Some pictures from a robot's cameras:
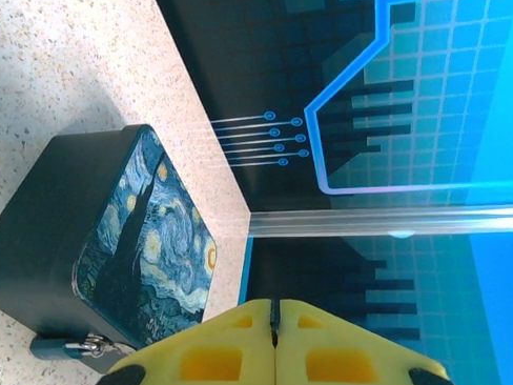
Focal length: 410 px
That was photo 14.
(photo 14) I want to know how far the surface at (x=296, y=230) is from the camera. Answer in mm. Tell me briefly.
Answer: That's 827 millimetres.
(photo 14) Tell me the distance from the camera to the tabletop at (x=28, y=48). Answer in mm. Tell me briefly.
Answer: Estimated at 282 millimetres.
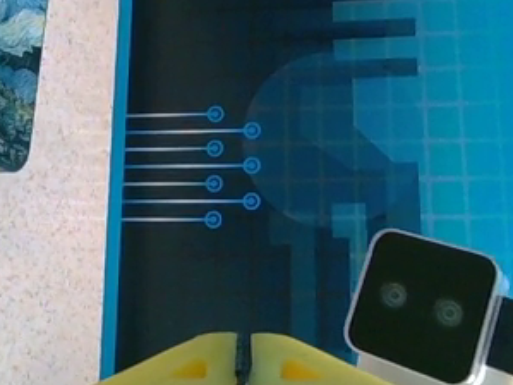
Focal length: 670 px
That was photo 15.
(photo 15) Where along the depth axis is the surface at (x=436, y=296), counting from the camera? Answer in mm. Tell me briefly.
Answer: Roughly 216 millimetres from the viewpoint.
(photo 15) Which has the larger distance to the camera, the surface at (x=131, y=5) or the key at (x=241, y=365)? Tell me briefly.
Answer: I think the surface at (x=131, y=5).
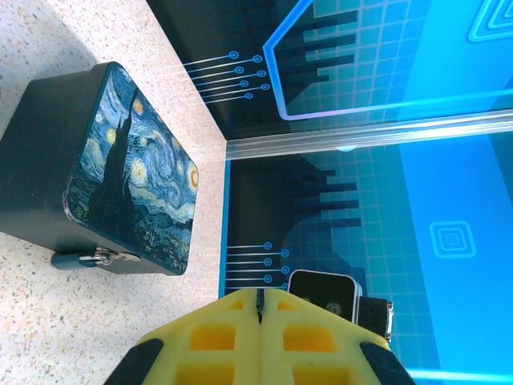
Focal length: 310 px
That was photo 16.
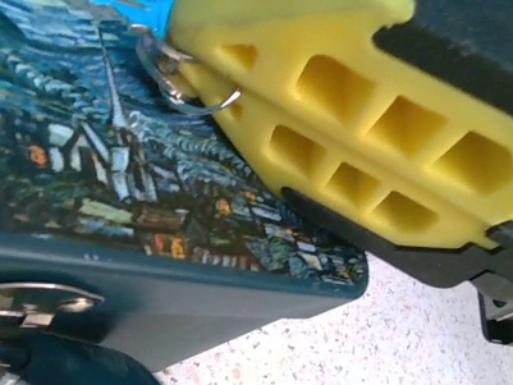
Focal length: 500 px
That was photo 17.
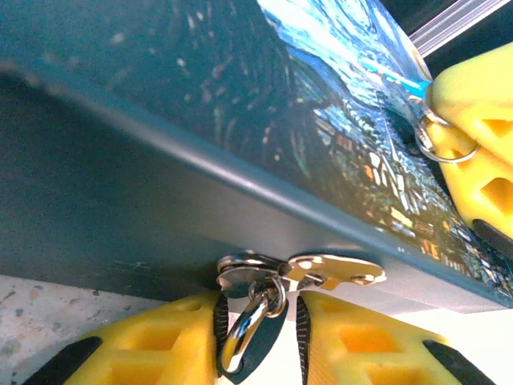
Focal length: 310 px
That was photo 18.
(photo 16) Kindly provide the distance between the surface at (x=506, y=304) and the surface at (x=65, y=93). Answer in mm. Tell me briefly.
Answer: It comes to 748 millimetres.
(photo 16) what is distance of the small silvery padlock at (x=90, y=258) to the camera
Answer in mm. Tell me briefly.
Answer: I'd estimate 249 millimetres.
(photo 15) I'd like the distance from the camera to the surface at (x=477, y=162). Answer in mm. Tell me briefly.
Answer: Around 665 millimetres.
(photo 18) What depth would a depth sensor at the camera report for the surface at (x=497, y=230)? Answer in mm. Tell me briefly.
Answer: The camera is 86 millimetres from the surface at (x=497, y=230).
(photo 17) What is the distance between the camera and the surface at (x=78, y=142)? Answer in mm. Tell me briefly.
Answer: The camera is 71 millimetres from the surface at (x=78, y=142).
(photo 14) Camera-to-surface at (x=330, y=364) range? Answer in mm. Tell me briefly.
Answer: About 71 millimetres from the camera.
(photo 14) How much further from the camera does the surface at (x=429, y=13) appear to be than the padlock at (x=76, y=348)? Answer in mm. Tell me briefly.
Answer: The surface at (x=429, y=13) is farther by 187 millimetres.
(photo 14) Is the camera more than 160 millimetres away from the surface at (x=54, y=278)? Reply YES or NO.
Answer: YES
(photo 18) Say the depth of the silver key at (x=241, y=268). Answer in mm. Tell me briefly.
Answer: About 68 millimetres.
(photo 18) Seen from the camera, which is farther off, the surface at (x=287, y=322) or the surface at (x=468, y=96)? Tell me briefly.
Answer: Probably the surface at (x=287, y=322).
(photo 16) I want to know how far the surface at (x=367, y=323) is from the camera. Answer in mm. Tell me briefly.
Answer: The surface at (x=367, y=323) sits about 181 millimetres away.
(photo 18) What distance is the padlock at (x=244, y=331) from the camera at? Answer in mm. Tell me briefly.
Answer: I'd say 73 millimetres.
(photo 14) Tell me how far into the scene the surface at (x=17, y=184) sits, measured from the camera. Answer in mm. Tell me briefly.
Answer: I'd estimate 271 millimetres.
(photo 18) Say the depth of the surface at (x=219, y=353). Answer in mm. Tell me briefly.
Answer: Roughly 75 millimetres from the viewpoint.
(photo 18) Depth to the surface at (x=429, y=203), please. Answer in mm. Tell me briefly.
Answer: Close to 75 millimetres.
